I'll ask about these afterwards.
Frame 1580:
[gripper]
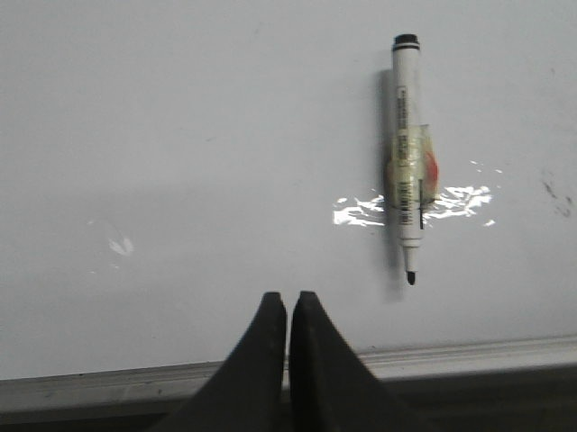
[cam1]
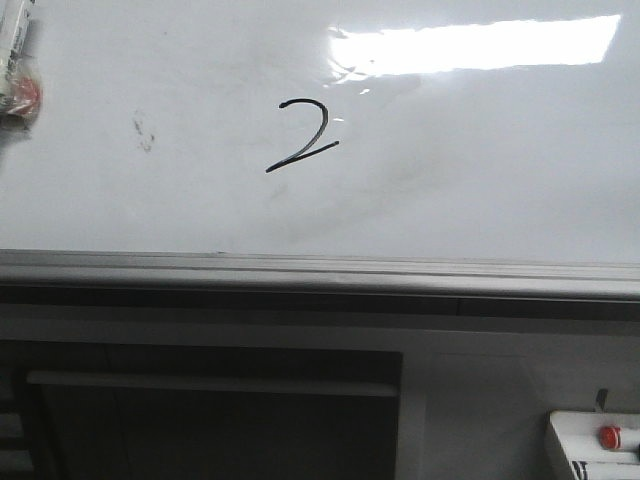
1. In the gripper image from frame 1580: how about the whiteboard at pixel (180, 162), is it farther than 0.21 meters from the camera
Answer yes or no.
Yes.
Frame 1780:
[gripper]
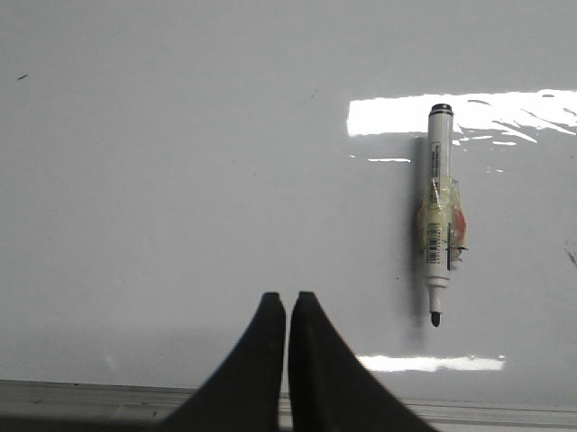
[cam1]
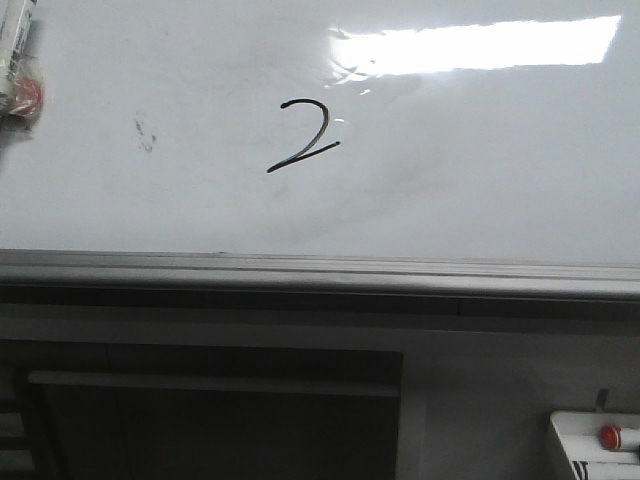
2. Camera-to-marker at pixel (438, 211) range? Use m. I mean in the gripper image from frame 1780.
0.255
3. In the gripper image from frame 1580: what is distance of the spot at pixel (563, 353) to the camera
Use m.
0.260
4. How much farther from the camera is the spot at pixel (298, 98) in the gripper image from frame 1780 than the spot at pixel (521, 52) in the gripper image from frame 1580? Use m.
0.044
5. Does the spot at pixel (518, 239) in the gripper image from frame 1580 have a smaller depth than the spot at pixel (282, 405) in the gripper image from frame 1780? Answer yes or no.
No.
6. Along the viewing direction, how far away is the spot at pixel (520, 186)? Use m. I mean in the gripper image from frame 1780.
0.290
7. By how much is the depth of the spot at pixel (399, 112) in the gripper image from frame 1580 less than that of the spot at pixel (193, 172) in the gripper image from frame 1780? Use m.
0.051
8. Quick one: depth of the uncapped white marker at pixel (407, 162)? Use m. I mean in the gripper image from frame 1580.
0.236
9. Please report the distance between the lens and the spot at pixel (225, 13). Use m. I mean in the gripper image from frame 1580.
0.261
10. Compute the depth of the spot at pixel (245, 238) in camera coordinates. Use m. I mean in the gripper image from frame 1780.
0.279
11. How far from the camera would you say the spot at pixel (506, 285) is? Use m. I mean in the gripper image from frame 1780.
0.271
